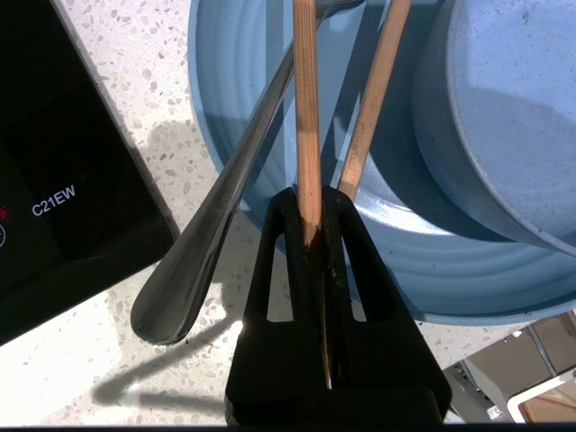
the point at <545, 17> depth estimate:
14 cm
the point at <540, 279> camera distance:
14 cm
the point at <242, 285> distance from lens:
17 cm
